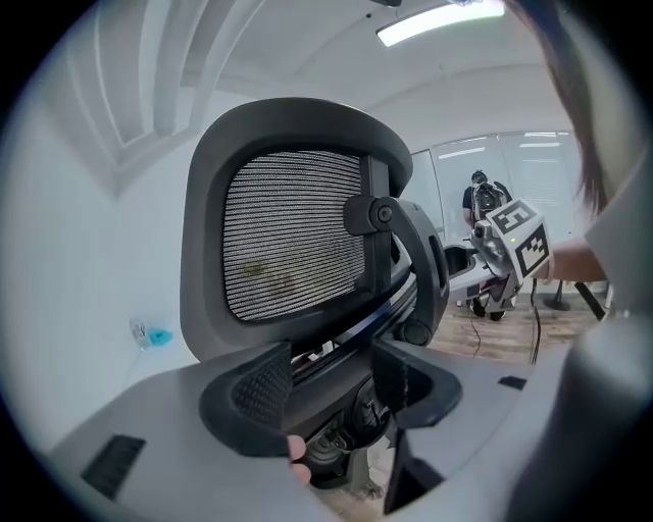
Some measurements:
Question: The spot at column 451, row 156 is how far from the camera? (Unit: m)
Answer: 1.80 meters

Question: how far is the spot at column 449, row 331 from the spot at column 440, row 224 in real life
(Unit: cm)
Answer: 175 centimeters

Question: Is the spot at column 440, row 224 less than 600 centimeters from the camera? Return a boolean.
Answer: True

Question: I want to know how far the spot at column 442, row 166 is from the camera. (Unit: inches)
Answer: 77 inches

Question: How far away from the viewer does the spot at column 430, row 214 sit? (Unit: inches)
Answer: 91 inches

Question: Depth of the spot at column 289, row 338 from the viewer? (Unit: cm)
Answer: 10 centimeters

